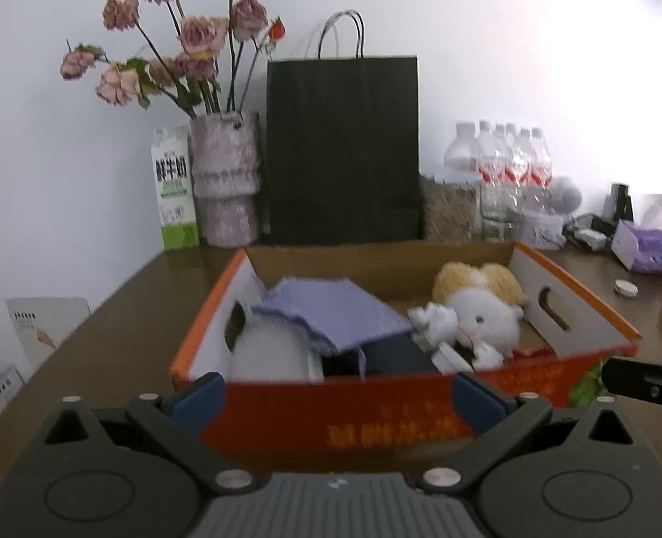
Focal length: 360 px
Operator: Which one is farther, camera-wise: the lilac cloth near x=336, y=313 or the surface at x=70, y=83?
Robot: The surface at x=70, y=83.
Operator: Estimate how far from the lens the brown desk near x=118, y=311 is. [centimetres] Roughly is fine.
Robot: About 42 cm.
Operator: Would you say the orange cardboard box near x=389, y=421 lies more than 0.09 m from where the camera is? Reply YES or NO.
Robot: YES.
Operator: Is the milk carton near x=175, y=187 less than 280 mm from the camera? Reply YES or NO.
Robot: NO.
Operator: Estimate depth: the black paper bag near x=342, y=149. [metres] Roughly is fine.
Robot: About 0.57 m.
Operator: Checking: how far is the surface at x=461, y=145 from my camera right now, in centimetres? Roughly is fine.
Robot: About 66 cm.
